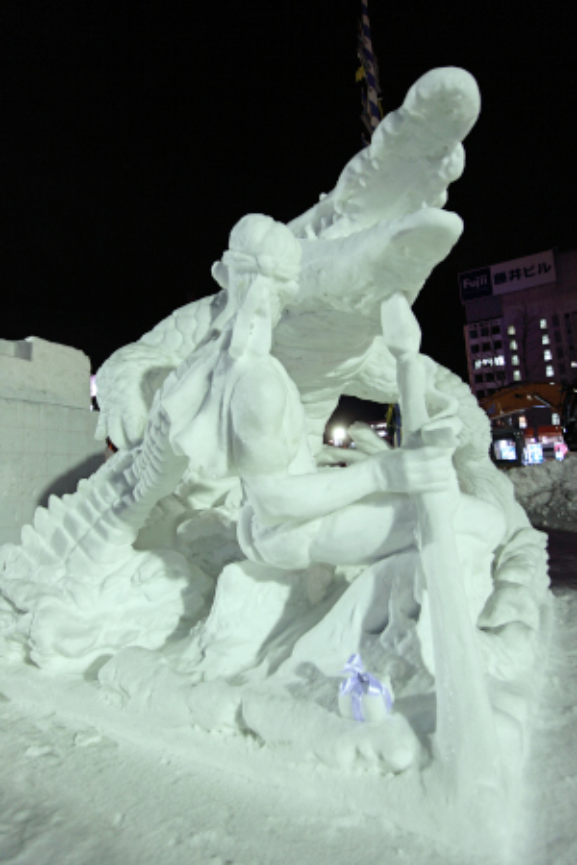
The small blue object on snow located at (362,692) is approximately 0.20 m in width.
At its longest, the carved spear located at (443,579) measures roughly 1.93 m.
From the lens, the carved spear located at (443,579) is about 2.87 m away.
